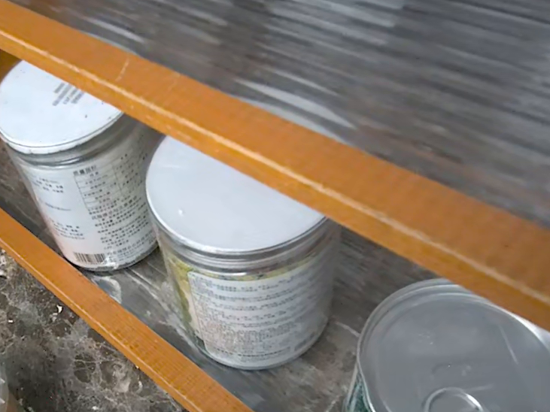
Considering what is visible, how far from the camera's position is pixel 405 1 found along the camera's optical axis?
0.214m

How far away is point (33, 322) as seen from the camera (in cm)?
30.5

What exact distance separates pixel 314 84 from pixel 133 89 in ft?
0.205

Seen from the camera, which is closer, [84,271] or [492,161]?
[492,161]

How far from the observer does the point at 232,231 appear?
198 mm

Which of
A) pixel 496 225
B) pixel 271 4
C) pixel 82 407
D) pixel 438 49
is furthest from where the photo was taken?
pixel 82 407

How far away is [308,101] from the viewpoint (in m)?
0.186

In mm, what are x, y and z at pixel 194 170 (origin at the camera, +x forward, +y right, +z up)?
(219, -35, 14)

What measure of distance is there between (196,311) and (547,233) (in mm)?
144

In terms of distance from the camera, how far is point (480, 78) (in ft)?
0.616

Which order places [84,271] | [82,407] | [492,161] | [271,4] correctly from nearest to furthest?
[492,161] < [271,4] < [82,407] < [84,271]

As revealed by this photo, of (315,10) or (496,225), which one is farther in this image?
(315,10)

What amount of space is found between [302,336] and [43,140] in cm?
15.6

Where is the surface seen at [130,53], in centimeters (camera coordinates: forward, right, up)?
(19.7, -5.6, 5.3)

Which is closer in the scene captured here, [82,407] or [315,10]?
[315,10]

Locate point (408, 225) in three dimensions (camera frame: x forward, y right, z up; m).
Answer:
(0.143, 0.032, -0.006)

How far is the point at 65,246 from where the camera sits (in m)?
0.290

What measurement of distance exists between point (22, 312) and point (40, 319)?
15mm

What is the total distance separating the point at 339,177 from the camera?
15.5 centimetres

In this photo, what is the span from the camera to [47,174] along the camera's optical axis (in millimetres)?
245

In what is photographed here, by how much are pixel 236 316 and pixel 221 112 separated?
0.092 meters

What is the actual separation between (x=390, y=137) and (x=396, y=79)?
0.025 m

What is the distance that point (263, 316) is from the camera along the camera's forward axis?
0.228 metres
